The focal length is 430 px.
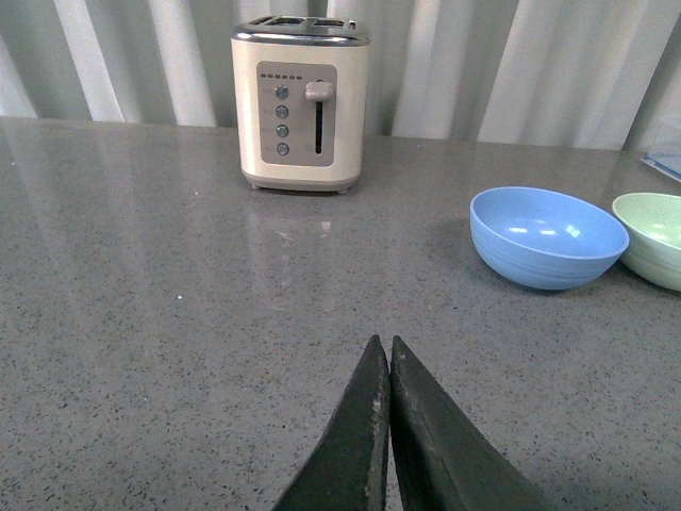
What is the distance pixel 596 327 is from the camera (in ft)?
1.113

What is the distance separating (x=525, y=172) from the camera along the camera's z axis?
649 mm

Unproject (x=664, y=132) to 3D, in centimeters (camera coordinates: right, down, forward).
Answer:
(52.4, -20.9, 67.9)

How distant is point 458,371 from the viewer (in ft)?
0.959

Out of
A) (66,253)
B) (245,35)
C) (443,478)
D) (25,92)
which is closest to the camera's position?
(443,478)

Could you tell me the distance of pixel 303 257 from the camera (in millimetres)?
412

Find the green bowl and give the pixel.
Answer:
[651, 237]

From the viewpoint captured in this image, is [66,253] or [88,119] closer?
[66,253]

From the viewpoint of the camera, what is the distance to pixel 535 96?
73.1 cm

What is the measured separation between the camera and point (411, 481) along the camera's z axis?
7.7 centimetres

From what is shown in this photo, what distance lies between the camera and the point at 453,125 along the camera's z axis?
2.497 feet

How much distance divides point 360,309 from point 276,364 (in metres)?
0.088

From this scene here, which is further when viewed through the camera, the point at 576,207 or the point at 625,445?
the point at 576,207

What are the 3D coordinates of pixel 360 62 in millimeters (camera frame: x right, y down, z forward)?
(21, -208, 441)

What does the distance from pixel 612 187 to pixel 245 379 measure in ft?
1.957

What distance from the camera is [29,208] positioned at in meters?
0.481

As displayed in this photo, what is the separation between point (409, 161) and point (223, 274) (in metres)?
0.397

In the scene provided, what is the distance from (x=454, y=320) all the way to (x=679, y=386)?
154mm

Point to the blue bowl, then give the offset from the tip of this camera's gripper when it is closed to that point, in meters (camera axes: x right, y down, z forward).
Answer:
(548, 235), offset (0.201, -0.048, 0.324)
